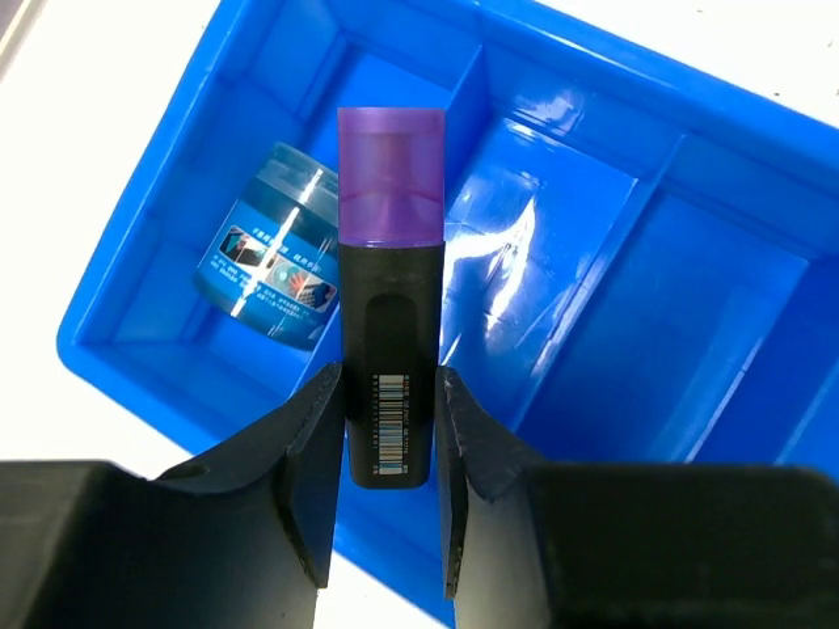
What would the purple-ended highlighter measure tip to tip?
(A) 5.0 cm
(B) 41.1 cm
(C) 10.1 cm
(D) 20.4 cm
(C) 10.1 cm
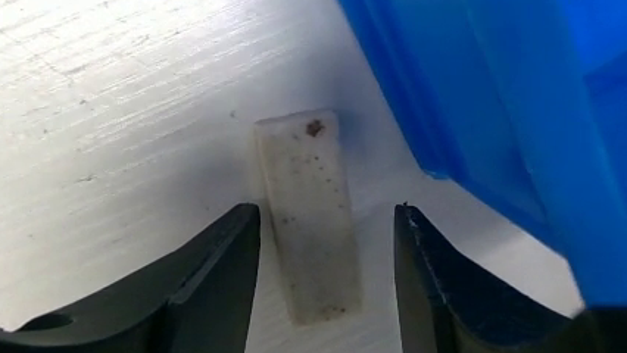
What would the whitish eraser at (299, 144) measure tip to tip?
(A) 5.4 cm
(B) 11.9 cm
(A) 5.4 cm
